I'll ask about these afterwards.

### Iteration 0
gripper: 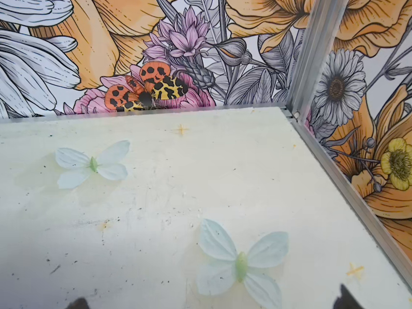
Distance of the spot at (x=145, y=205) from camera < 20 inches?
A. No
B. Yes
B. Yes

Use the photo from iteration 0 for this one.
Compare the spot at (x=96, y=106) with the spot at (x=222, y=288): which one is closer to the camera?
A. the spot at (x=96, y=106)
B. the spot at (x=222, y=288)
B. the spot at (x=222, y=288)


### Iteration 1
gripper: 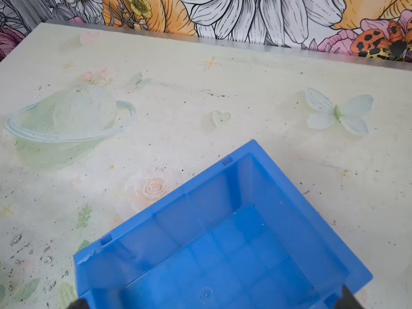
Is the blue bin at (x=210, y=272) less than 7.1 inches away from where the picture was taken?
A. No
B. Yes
A. No


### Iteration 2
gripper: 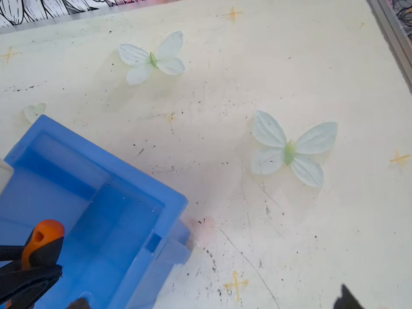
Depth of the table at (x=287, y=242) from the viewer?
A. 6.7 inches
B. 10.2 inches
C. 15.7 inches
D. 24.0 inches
B. 10.2 inches


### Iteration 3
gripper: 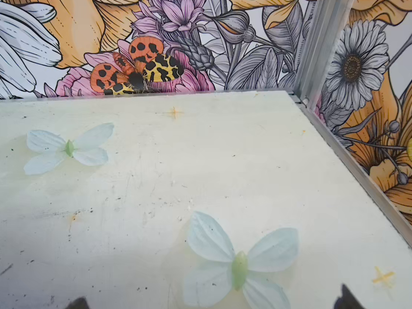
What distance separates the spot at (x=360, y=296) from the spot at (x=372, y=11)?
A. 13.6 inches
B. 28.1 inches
A. 13.6 inches

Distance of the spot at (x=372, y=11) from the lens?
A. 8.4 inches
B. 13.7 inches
B. 13.7 inches

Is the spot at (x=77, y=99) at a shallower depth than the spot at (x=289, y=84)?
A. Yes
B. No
A. Yes

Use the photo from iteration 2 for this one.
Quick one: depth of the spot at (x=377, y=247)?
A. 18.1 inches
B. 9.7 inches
B. 9.7 inches

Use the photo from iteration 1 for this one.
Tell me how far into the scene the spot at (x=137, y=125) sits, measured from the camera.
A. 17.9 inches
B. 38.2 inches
A. 17.9 inches

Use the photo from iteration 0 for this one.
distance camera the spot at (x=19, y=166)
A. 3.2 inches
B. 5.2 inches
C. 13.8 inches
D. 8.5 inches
C. 13.8 inches

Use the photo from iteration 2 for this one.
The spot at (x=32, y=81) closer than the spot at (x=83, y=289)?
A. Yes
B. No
B. No

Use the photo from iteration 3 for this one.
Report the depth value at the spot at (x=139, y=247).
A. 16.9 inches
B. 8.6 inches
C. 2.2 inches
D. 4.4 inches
B. 8.6 inches

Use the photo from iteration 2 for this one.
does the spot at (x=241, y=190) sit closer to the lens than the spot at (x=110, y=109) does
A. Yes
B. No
A. Yes

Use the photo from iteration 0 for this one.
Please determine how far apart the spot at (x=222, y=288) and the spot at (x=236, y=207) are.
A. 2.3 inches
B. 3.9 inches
B. 3.9 inches

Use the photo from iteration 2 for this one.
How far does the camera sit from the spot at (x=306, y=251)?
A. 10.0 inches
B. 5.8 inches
A. 10.0 inches

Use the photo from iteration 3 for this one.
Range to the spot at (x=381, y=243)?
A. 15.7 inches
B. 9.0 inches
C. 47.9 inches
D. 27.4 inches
B. 9.0 inches

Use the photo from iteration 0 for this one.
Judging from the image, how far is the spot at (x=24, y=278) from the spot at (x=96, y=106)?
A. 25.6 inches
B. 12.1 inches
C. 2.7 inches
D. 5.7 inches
B. 12.1 inches

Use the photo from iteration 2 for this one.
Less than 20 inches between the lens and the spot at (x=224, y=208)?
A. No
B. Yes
B. Yes

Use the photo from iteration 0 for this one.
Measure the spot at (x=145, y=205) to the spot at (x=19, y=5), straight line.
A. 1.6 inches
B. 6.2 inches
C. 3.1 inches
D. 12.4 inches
D. 12.4 inches

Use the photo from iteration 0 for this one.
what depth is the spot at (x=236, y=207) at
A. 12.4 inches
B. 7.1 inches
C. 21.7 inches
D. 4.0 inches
A. 12.4 inches

